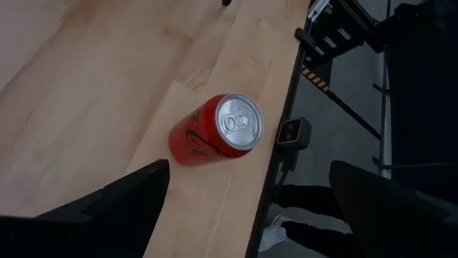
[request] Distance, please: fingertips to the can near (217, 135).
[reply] about 3.8 in
